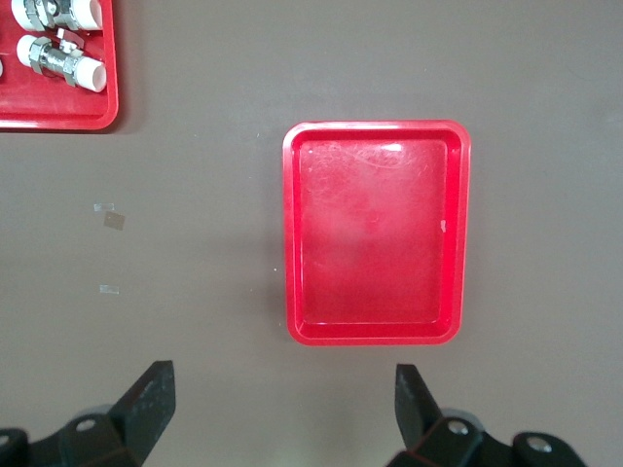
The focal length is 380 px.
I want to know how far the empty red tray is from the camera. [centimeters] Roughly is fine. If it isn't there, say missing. 58 centimetres
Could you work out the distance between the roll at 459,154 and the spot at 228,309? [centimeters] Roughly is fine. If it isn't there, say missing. missing
